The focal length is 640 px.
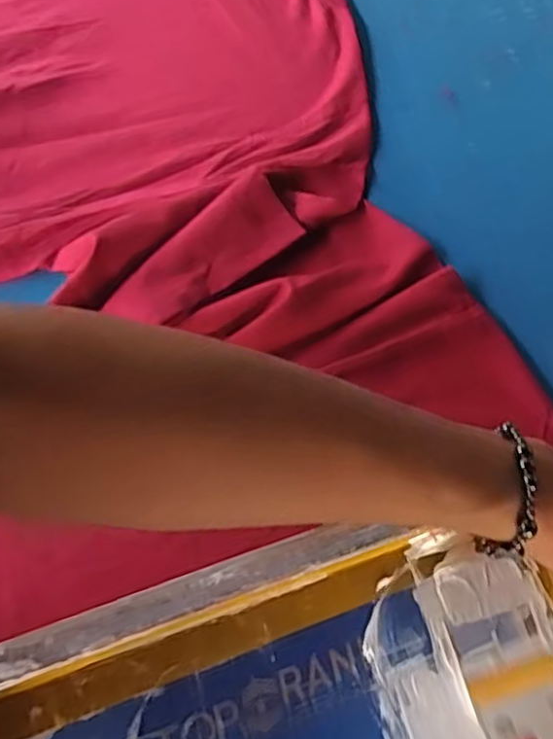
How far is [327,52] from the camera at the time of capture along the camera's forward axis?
1.963 ft

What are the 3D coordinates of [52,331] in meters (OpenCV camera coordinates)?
(-0.071, -0.015, 0.227)

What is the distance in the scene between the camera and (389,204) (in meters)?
0.523

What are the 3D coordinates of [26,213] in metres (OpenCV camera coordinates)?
(-0.198, -0.132, 0.554)

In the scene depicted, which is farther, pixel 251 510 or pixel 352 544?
pixel 352 544

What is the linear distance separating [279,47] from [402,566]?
19.29 inches

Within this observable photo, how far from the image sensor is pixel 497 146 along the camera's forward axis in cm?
52.6

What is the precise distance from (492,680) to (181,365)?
265mm

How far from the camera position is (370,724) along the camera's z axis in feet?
1.255

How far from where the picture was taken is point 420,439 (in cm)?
25.5

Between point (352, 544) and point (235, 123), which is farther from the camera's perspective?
point (235, 123)

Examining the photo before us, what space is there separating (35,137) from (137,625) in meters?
0.427

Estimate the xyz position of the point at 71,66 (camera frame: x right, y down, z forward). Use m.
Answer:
(-0.195, -0.300, 0.635)

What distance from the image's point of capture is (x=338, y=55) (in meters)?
0.595

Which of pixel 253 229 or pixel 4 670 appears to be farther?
pixel 253 229

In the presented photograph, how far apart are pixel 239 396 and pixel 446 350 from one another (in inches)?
10.15

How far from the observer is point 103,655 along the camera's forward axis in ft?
1.392

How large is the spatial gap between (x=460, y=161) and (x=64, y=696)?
470 mm

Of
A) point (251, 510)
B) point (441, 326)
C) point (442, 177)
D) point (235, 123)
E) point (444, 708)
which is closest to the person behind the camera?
point (251, 510)

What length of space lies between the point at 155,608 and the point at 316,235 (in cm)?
28.0

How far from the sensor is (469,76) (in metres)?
0.564

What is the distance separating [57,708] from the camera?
418 millimetres

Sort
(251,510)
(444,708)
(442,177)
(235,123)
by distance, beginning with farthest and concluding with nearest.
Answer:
1. (235,123)
2. (442,177)
3. (444,708)
4. (251,510)
